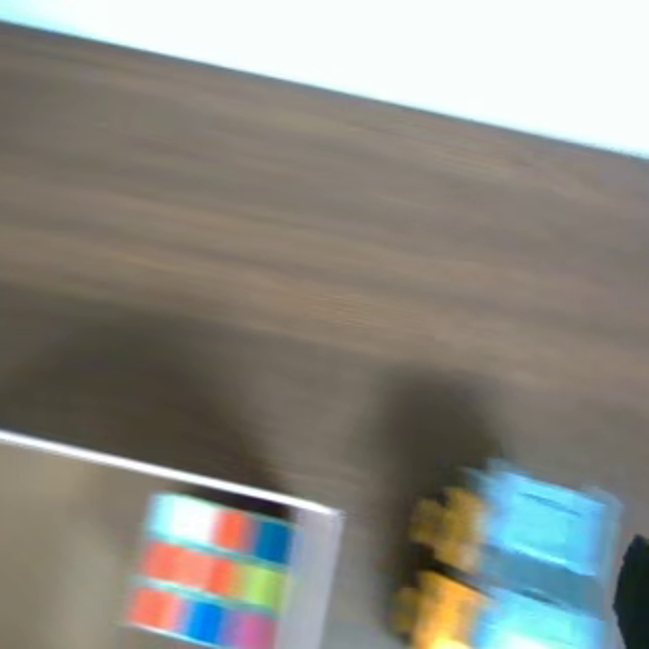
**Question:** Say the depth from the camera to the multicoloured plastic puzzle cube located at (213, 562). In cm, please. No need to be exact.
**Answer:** about 27 cm

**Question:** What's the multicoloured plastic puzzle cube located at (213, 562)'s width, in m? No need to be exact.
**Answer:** about 0.06 m

